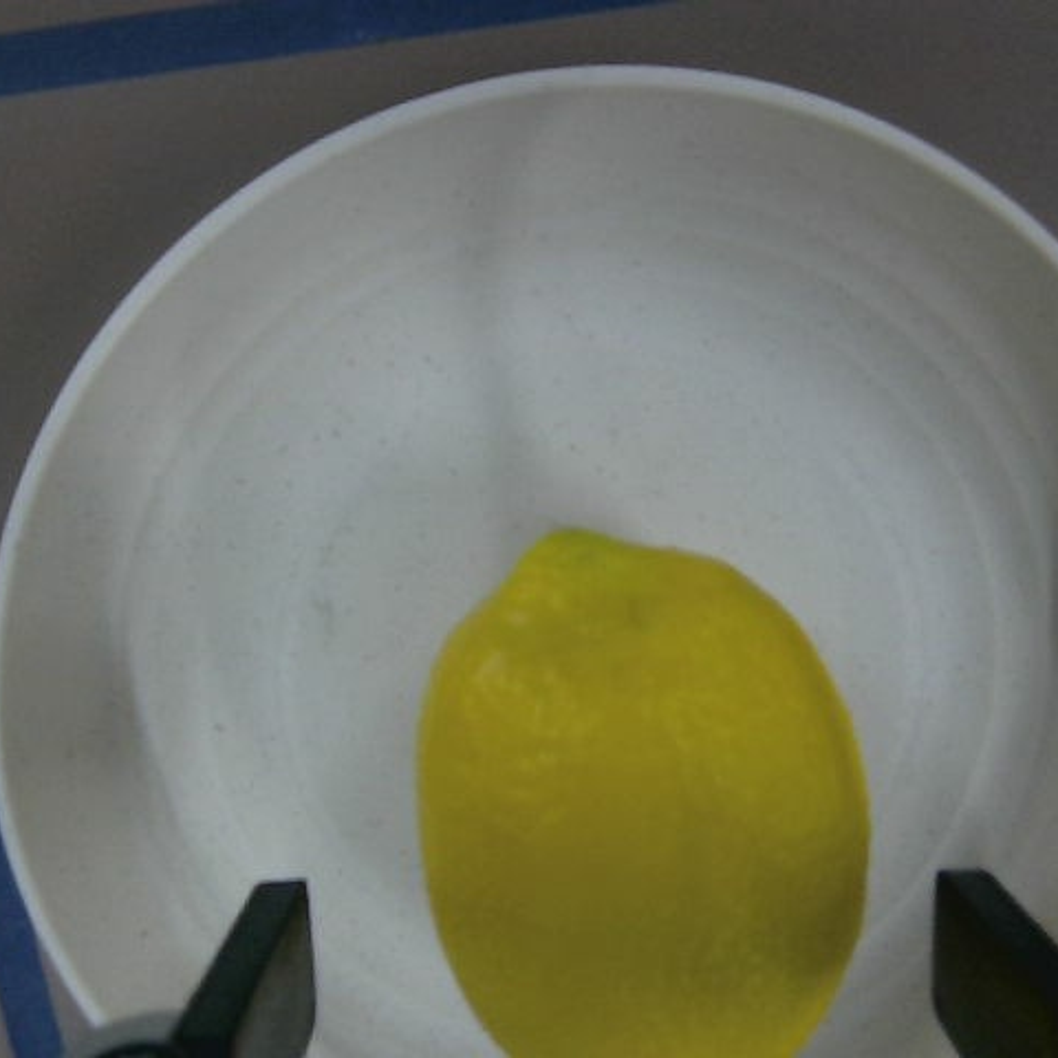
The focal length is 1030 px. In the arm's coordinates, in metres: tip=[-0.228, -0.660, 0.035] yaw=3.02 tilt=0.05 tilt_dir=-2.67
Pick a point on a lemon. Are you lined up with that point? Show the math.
Lemon: pixel (646, 803)
Going straight down, the gripper lands at: (615, 898)
Offset right in the picture ≈ 0.001 m
Offset up in the picture ≈ 0.025 m
Picture right, in the arm's axes = (cos(yaw), sin(yaw)) = (cos(3.02), sin(3.02)) = (-0.993, 0.121)
Picture up, in the arm's axes = (-sin(yaw), cos(yaw)) = (-0.121, -0.993)
Move = offset right · picture right + offset up · picture up = 0.001 · (-0.993, 0.121) + 0.025 · (-0.121, -0.993) = (-0.004, -0.025) m
Target = tip + move = (-0.228, -0.660) + (-0.004, -0.025) = (-0.232, -0.685) m
Distance to move = √((-0.004)² + (-0.025)²) = 0.025 m
Lined up (within 0.02 m)? 0.025 ≥ 0.02, so no
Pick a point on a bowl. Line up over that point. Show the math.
Bowl: pixel (695, 309)
Going straight down, the gripper lands at: (615, 898)
Offset right in the picture ≈ 0.018 m
Offset up in the picture ≈ 0.093 m
Picture right, in the arm's axes = (cos(yaw), sin(yaw)) = (cos(3.02), sin(3.02)) = (-0.993, 0.121)
Picture up, in the arm's axes = (-sin(yaw), cos(yaw)) = (-0.121, -0.993)
Move = offset right · picture right + offset up · picture up = 0.018 · (-0.993, 0.121) + 0.093 · (-0.121, -0.993) = (-0.029, -0.090) m
Target = tip + move = (-0.228, -0.660) + (-0.029, -0.090) = (-0.257, -0.750) m
Distance to move = √((-0.029)² + (-0.090)²) = 0.095 m
Already lined up (within 0.02 m)? 0.095 ≥ 0.02, so no
